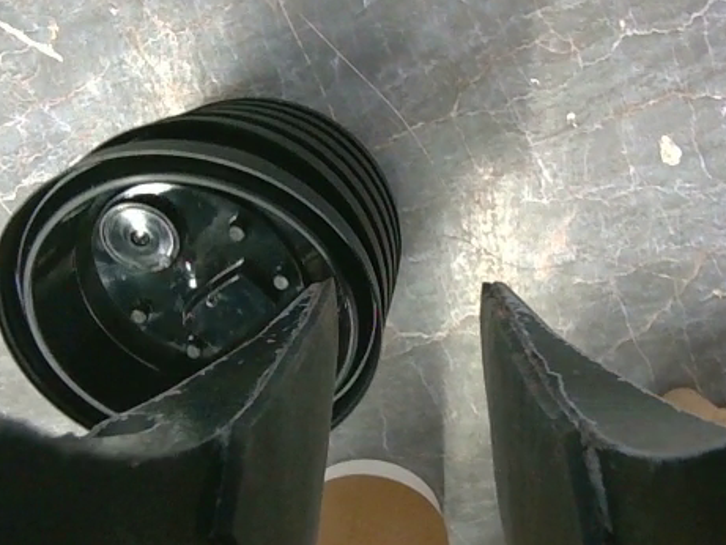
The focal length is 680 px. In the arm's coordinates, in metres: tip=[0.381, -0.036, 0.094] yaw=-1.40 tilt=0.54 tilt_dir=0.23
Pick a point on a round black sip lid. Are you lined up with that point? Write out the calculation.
Round black sip lid: at (225, 205)
Spot straight below the gripper: (419, 182)
Error right in the picture ≈ -0.042 m
Error up in the picture ≈ 0.017 m, ignoring height (the point only appears below the landing spot because of the viewpoint)
Picture right, in the arm's axes = (cos(yaw), sin(yaw)) = (cos(-1.40), sin(-1.40)) = (0.170, -0.985)
Picture up, in the arm's axes = (-sin(yaw), cos(yaw)) = (0.985, 0.170)
Move = error right × picture right + error up × picture up = -0.042 × (0.170, -0.985) + 0.017 × (0.985, 0.170) = (0.010, 0.044) m
Goal = tip + move = (0.381, -0.036) + (0.010, 0.044) = (0.391, 0.008) m
Length of the move = √(0.010² + 0.044²) = 0.045 m
Lined up (within 0.02 m)? 0.045 ≥ 0.02, so no
